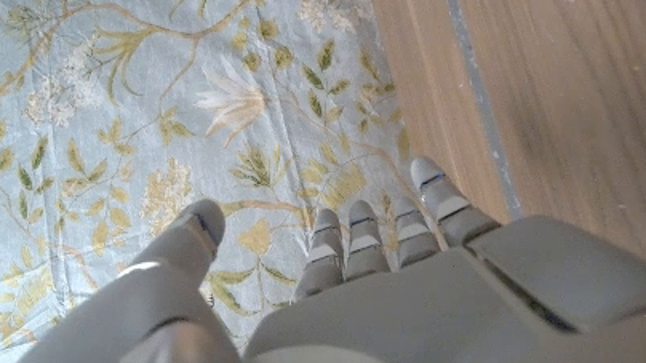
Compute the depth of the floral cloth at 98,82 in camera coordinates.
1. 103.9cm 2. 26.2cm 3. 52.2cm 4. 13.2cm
3.
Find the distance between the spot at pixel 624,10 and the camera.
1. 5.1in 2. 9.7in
1.
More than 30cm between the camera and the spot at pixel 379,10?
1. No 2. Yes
2.
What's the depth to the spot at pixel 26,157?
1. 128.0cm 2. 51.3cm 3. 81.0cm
2.
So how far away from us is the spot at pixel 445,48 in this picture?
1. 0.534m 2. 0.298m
2.
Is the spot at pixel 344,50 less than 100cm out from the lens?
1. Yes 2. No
1.
